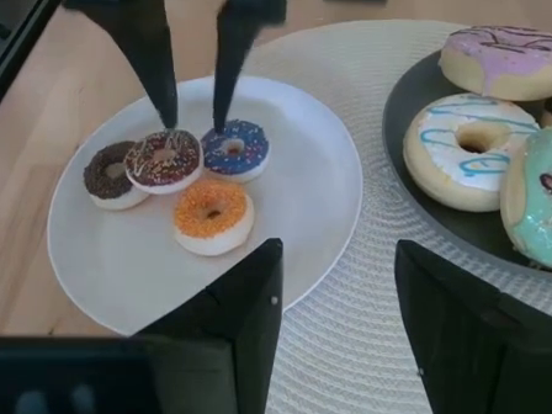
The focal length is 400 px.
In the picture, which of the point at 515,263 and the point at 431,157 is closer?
the point at 515,263

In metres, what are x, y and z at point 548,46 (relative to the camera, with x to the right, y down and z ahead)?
(0.166, -0.098, 0.229)

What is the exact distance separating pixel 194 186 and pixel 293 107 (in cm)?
9.3

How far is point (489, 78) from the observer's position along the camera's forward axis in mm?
231

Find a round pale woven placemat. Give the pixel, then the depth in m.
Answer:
[377,338], 0.202 m

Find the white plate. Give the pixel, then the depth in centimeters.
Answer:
(316, 215), 24.0 centimeters

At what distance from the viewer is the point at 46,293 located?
0.25m

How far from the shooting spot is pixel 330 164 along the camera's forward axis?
0.844 ft

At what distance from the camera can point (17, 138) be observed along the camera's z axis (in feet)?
1.07

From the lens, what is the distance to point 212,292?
0.08 metres

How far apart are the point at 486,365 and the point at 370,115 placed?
0.809ft

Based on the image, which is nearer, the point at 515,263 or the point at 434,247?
the point at 515,263

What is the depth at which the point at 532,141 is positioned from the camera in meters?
0.19

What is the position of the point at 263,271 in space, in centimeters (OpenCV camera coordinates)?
(-0.3, 1.4, 8.8)

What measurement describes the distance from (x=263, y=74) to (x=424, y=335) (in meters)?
0.28

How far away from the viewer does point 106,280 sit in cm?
22.9

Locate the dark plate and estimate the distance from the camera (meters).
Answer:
(402, 104), 0.265 meters

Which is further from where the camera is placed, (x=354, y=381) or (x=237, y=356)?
(x=354, y=381)

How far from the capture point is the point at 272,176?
0.26 metres

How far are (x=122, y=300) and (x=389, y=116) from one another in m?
0.20
